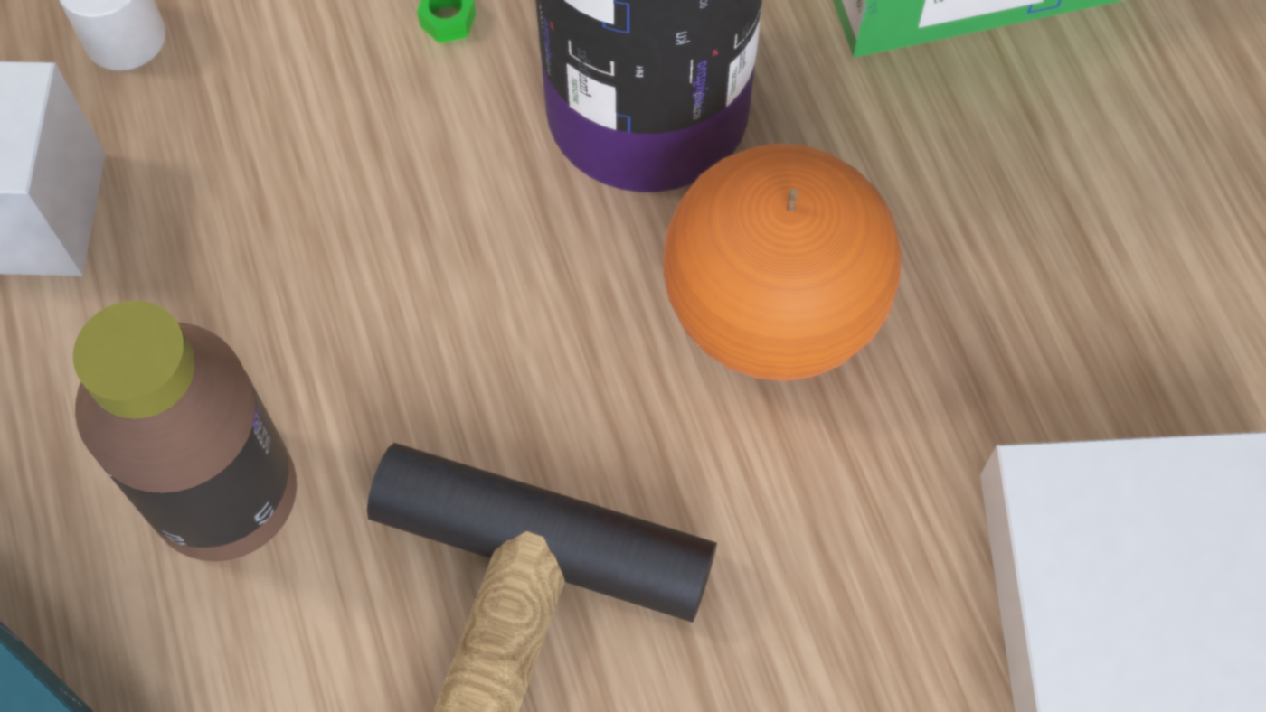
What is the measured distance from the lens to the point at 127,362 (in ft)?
1.48

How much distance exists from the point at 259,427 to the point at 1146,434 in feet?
0.96

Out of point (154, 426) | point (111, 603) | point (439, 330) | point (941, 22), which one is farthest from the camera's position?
point (941, 22)

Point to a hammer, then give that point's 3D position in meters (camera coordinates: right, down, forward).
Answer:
(529, 563), at (-0.032, 0.065, 0.519)

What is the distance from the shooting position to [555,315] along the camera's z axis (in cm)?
58.3

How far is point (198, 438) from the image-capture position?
0.47 meters

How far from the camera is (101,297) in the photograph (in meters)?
0.59

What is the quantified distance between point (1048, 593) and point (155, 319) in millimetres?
277

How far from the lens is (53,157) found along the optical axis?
21.95 inches

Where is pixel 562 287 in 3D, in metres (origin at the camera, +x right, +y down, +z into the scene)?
(-0.025, -0.024, 0.587)

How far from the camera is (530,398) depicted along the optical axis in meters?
0.57

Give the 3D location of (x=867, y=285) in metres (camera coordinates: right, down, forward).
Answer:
(0.074, -0.022, 0.522)

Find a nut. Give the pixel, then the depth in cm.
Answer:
(447, 25), 62.1 cm

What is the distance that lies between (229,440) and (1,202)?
13.2 centimetres

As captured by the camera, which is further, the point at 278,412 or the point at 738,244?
the point at 278,412

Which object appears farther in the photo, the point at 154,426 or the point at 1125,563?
the point at 1125,563

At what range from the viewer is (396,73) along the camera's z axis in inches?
24.59

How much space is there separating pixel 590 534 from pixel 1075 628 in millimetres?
151

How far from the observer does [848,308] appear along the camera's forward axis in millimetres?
520
